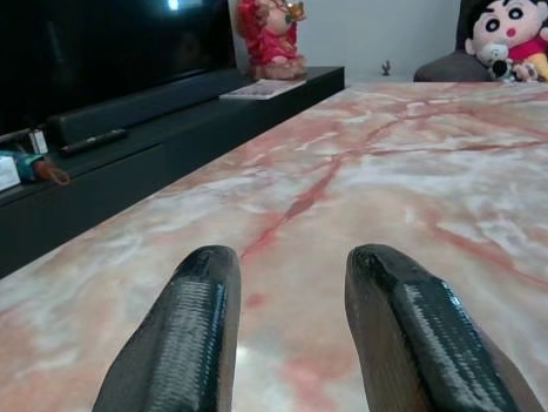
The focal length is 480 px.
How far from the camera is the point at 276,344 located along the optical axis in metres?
0.240

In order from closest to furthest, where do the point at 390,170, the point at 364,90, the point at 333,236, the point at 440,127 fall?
the point at 333,236 < the point at 390,170 < the point at 440,127 < the point at 364,90

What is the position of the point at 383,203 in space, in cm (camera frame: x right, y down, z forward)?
(8.7, -0.2, 38.6)

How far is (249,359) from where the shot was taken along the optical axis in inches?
9.15

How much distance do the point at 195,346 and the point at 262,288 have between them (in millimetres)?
229

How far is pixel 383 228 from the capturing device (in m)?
0.347

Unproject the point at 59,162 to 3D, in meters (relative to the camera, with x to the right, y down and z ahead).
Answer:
(-0.521, -0.105, 1.140)

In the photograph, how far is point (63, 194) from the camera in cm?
105.2

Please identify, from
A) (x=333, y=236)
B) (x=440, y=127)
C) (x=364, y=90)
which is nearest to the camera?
(x=333, y=236)

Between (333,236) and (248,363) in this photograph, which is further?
(333,236)

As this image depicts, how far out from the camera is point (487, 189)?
39.2 centimetres

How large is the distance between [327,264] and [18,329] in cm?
19.8

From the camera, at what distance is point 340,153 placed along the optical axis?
0.517 metres

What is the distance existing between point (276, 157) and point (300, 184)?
0.092 m

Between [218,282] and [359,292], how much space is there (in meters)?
0.029

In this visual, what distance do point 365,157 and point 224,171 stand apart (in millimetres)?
146

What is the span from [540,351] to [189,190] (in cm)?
32.7

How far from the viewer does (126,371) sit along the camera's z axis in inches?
2.40

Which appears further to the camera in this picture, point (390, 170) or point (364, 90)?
point (364, 90)

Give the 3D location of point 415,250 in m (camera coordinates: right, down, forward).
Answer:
(0.093, 0.029, 0.313)

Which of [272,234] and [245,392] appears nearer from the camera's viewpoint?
[245,392]

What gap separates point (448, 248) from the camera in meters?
0.313

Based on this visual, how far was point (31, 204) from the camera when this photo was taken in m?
0.993
